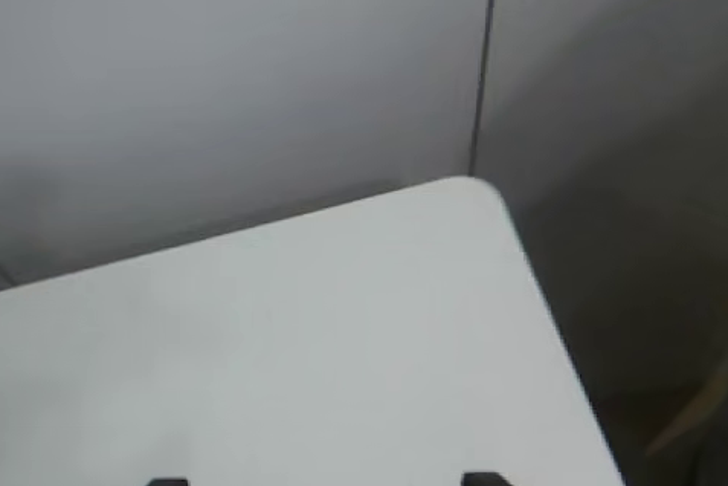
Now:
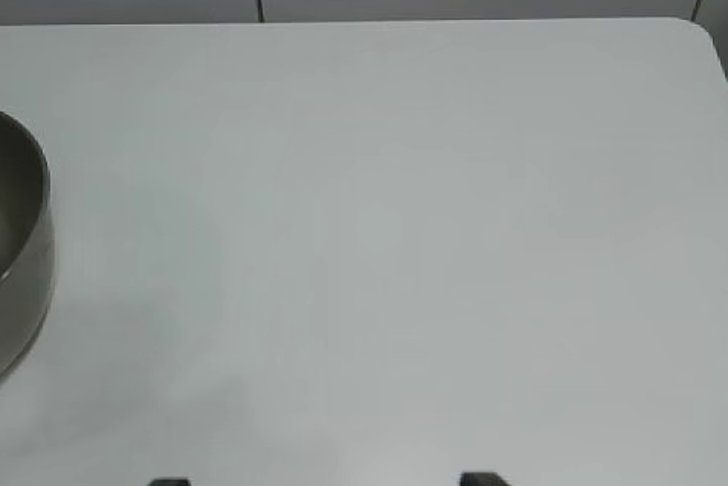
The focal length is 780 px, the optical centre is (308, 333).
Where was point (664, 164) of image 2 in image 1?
[482, 435]
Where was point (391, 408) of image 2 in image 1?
out of view
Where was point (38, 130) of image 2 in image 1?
out of view
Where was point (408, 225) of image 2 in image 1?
out of view
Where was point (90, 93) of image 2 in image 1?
out of view
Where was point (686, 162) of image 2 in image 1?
[505, 427]
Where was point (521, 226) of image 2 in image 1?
out of view
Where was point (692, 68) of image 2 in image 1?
[484, 255]
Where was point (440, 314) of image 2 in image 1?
out of view
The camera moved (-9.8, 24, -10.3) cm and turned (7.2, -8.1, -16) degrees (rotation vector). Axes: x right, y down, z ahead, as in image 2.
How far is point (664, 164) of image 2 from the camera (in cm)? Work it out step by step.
Same point in image 1: (482, 435)
Lens distortion: small
Without the rotation = (482, 435) rotated by (-7.2, 8.1, 16) degrees = (556, 606)
Disparity in y = 606 − 164 = 442 px
Pixels from centre = 606 − 333 = 273 px
Depth = (focal length × move down − pixels from centre × move ahead) ÷ disparity = (780 × 24 − 273 × (-10.3)) ÷ 442 = (18720 − (-2811.9)) ÷ 442 = 21531.9 ÷ 442 = 48.7 cm
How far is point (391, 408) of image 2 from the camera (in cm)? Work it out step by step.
Same point in image 1: out of view, so can't triangulate
Depth by eye ≈ 37.3 cm
